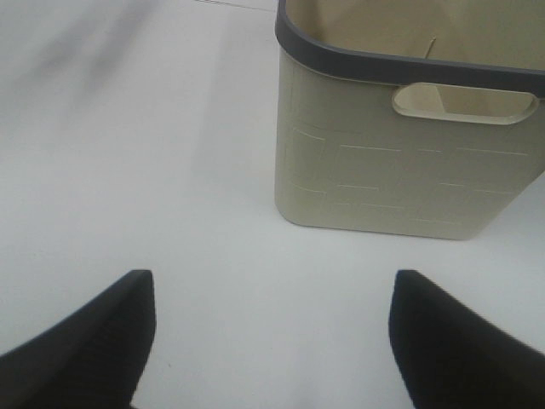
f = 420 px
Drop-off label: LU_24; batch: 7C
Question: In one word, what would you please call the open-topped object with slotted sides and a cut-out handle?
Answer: Basket

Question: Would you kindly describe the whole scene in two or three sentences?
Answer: The view looks down at a smooth, pale surface with soft shadows on it. An open container with a handle opening and thin slots in its side stands towards the upper right, partly out of frame. Two dark gripper fingers reach in from the bottom corners, with nothing held between them.

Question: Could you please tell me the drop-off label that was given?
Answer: It is LU_24.

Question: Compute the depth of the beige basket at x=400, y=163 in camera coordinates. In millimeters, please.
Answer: 325 millimeters

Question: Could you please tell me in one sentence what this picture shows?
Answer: A beige bin with a dark rim sits on a pale surface, with two dark gripper fingers in the foreground.

